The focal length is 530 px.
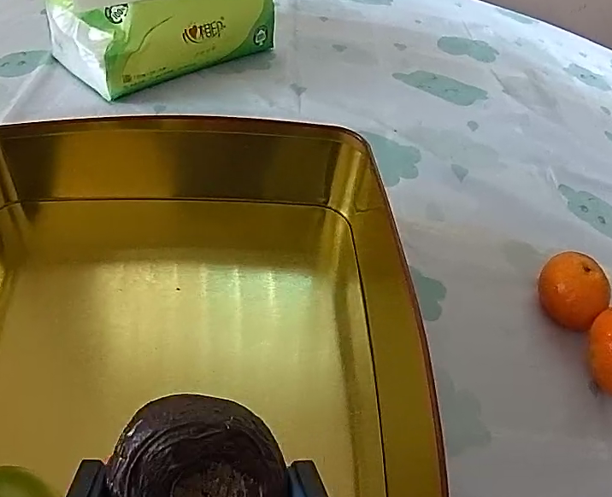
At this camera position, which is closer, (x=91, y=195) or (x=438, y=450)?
(x=438, y=450)

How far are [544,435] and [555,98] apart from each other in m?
0.32

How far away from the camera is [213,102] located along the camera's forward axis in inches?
12.36

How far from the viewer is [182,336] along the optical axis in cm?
19.9

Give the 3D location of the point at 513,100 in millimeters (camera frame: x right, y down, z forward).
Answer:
(167, -121, 387)

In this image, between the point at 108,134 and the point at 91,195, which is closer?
the point at 108,134

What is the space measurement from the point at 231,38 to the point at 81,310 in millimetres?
218

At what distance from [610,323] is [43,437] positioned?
0.24 meters

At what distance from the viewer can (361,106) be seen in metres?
0.33

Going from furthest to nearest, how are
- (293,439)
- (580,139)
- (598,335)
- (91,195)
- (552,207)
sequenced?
(580,139), (552,207), (91,195), (598,335), (293,439)

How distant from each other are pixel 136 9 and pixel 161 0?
17 mm

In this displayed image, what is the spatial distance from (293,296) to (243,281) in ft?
0.07

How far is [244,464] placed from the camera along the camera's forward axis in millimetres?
96

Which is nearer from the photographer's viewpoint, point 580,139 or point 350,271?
point 350,271

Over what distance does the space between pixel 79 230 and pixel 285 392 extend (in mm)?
120

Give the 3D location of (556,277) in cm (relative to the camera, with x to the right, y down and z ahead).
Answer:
(11.9, 0.9, 23.0)

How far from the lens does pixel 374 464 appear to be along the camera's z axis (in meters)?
0.18

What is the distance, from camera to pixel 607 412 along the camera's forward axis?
0.684 feet

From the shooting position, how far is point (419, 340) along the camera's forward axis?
15.4cm

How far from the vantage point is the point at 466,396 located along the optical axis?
7.95 inches

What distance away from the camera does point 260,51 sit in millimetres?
368

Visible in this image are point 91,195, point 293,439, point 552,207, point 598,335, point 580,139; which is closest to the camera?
point 293,439

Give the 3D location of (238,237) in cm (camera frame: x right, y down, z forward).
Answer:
(-3.0, -0.5, 23.7)
